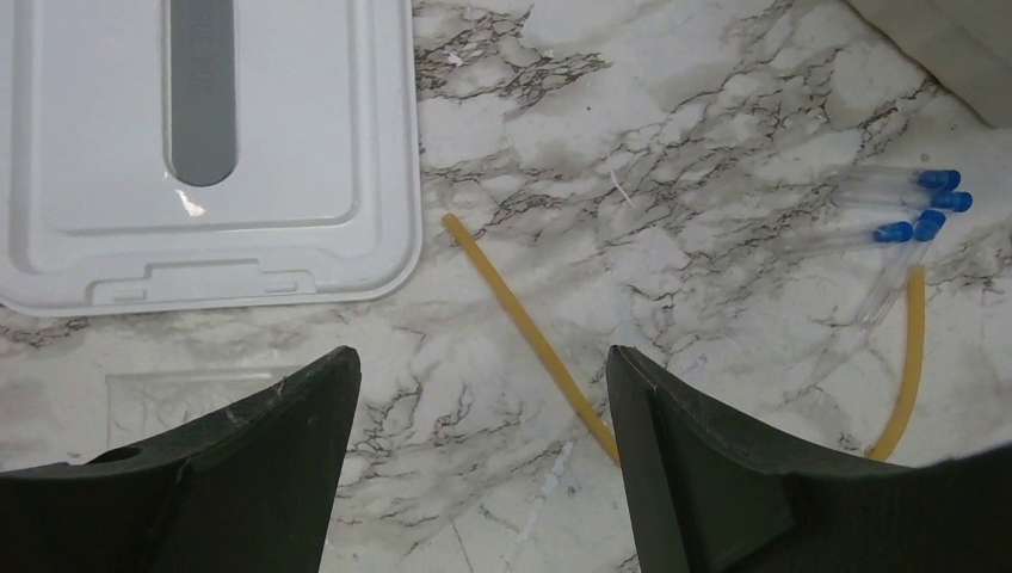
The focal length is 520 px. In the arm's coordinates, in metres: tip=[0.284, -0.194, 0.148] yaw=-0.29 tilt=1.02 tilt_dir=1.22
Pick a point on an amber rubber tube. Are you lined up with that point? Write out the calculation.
Amber rubber tube: pixel (507, 299)
Where the gripper would land if lowered vertically: (469, 363)
Offset right in the picture ≈ 0.021 m
Offset up in the picture ≈ 0.035 m
Picture right, in the arm's axes = (cos(yaw), sin(yaw)) = (cos(-0.29), sin(-0.29)) = (0.958, -0.286)
Picture up, in the arm's axes = (-sin(yaw), cos(yaw)) = (0.286, 0.958)
Move = offset right × picture right + offset up × picture up = 0.021 × (0.958, -0.286) + 0.035 × (0.286, 0.958) = (0.030, 0.028) m
New position = tip + move = (0.284, -0.194) + (0.030, 0.028) = (0.314, -0.166) m
Length of the move = √(0.030² + 0.028²) = 0.041 m
Lined up (within 0.02 m)? 0.041 ≥ 0.02, so no
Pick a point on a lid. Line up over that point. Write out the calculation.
Lid: pixel (213, 188)
Where the gripper would land if lowered vertically: (469, 363)
Offset right in the picture ≈ -0.132 m
Offset up in the picture ≈ 0.088 m
Picture right, in the arm's axes = (cos(yaw), sin(yaw)) = (cos(-0.29), sin(-0.29)) = (0.958, -0.286)
Picture up, in the arm's axes = (-sin(yaw), cos(yaw)) = (0.286, 0.958)
Move = offset right × picture right + offset up × picture up = -0.132 × (0.958, -0.286) + 0.088 × (0.286, 0.958) = (-0.101, 0.122) m
New position = tip + move = (0.284, -0.194) + (-0.101, 0.122) = (0.183, -0.072) m
Length of the move = √((-0.101)² + 0.122²) = 0.158 m
Lined up already (within 0.02 m)? 0.158 ≥ 0.02, so no
